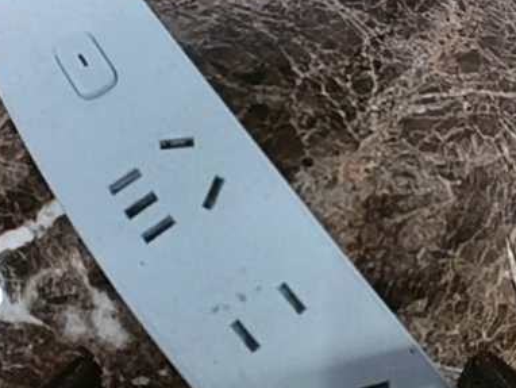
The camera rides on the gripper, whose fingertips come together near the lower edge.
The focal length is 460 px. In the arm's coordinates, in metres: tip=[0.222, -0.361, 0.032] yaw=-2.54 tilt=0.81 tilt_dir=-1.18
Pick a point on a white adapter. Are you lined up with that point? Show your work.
White adapter: at (203, 239)
Spot straight below the gripper: (289, 387)
Offset right in the picture ≈ -0.020 m
Offset up in the picture ≈ 0.032 m
Picture right, in the arm's axes = (cos(yaw), sin(yaw)) = (cos(-2.54), sin(-2.54)) = (-0.824, -0.566)
Picture up, in the arm's axes = (-sin(yaw), cos(yaw)) = (0.566, -0.824)
Move = offset right × picture right + offset up × picture up = -0.020 × (-0.824, -0.566) + 0.032 × (0.566, -0.824) = (0.035, -0.015) m
Goal = tip + move = (0.222, -0.361) + (0.035, -0.015) = (0.257, -0.376) m
Length of the move = √(0.035² + (-0.015)²) = 0.038 m
Lined up (within 0.02 m)? 0.038 ≥ 0.02, so no
